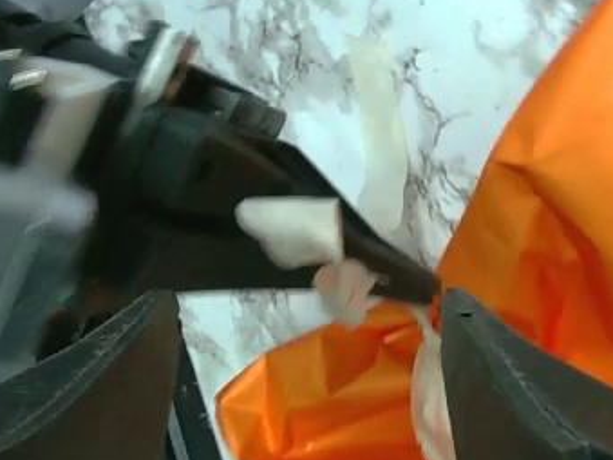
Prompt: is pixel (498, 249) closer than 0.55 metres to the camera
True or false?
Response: True

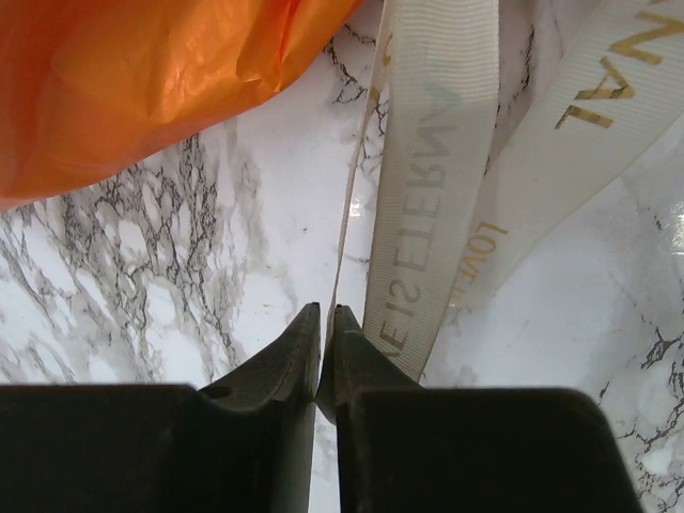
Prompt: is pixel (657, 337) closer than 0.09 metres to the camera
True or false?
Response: False

